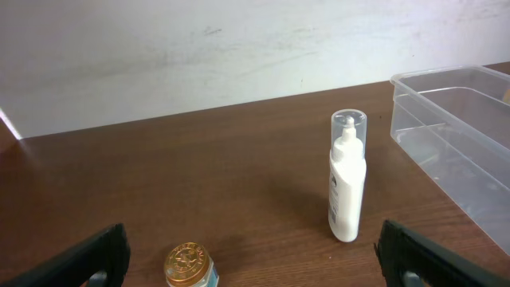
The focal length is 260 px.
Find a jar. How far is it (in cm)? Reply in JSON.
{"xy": [190, 270], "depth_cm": 21.7}
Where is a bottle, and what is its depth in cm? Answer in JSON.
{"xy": [347, 163], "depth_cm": 22.6}
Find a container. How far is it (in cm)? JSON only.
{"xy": [450, 120], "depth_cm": 27.3}
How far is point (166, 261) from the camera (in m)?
0.228
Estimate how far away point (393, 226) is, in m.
0.087
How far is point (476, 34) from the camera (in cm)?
58.6
